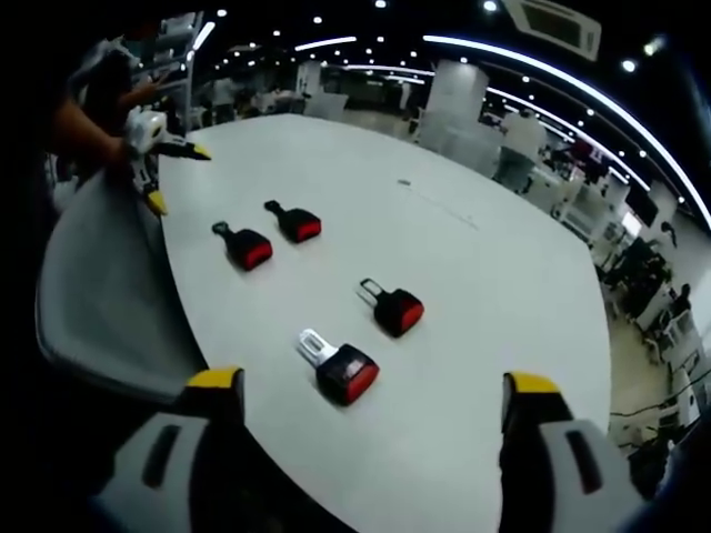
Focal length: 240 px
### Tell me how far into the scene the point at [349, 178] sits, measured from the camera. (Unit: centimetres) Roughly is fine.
61 centimetres

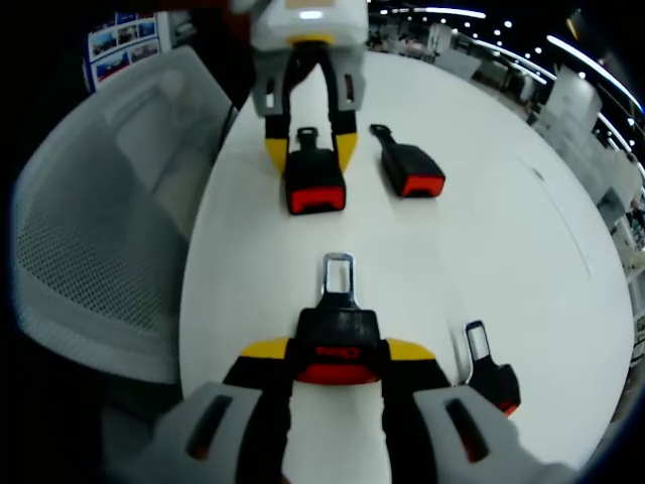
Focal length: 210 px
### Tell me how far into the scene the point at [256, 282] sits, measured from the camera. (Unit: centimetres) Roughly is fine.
15 centimetres

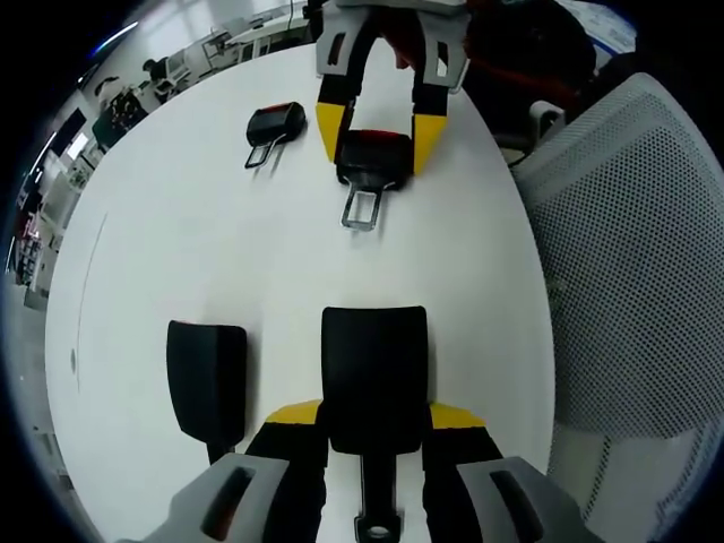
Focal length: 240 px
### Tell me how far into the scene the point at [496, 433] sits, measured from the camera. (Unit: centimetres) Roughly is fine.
12 centimetres

